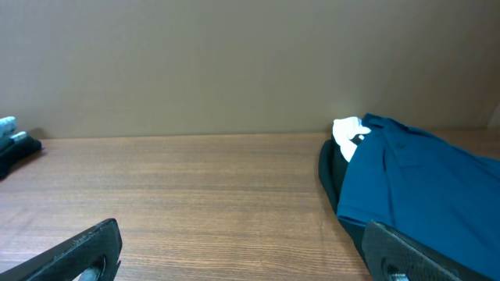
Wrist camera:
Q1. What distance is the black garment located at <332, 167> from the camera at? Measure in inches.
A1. I'd say 18.0 inches.

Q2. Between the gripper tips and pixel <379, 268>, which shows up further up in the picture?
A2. In the picture, the gripper tips appear further up.

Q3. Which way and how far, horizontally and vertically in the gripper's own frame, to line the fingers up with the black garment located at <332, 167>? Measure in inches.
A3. Shift 6.0 inches right and 6.5 inches down.

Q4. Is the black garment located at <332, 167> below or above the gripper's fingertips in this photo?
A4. In the photo, the black garment located at <332, 167> is above the gripper's fingertips.

